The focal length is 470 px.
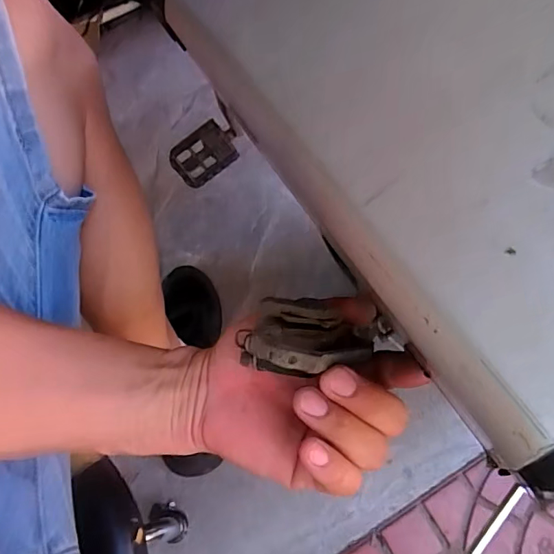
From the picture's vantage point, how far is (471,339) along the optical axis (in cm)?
14.6

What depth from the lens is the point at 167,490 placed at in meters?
0.599

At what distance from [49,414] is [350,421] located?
17.5cm

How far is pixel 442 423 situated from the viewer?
60.6 centimetres

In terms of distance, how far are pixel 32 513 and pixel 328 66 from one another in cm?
33.7

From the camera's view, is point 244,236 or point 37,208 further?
point 244,236

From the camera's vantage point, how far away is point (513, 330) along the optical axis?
0.141 meters

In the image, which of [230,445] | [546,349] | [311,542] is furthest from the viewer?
[311,542]

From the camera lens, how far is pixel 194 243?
30.02 inches

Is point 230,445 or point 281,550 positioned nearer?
point 230,445

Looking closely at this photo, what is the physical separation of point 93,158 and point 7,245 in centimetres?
9.5

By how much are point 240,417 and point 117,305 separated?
0.676ft

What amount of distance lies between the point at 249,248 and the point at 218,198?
4.24 inches

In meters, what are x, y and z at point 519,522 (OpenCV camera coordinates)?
(0.285, 0.289, 0.550)

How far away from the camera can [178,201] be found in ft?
2.635

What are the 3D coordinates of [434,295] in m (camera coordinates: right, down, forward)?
(0.052, 0.006, 0.154)

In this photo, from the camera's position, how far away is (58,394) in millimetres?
276

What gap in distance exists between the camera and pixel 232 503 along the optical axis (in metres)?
0.587

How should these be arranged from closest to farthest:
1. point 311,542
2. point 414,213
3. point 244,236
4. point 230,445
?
point 414,213 < point 230,445 < point 311,542 < point 244,236

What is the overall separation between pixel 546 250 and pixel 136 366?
24.2 cm

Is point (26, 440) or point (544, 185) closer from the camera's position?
point (544, 185)

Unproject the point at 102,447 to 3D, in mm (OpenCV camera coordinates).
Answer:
(-107, 104, 286)

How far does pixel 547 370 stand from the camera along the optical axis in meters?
0.135
